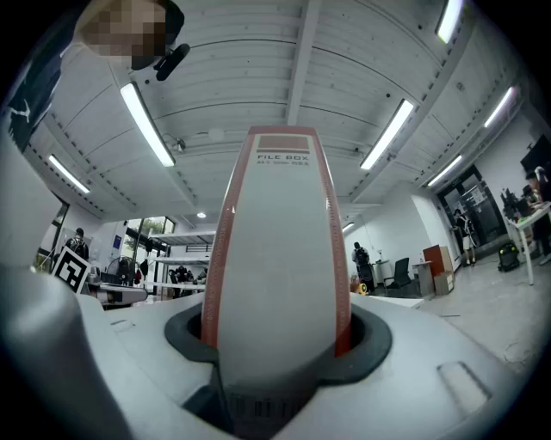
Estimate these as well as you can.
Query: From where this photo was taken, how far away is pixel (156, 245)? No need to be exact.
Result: 5.1 metres.
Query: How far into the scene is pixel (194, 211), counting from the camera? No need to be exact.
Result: 2.7 metres.
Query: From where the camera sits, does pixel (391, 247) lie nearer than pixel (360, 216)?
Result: Yes.
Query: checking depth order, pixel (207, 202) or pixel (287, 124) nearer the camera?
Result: Pixel (287, 124).
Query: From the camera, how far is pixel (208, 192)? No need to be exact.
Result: 2.6 metres.
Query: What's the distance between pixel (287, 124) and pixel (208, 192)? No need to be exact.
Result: 2.0 metres.
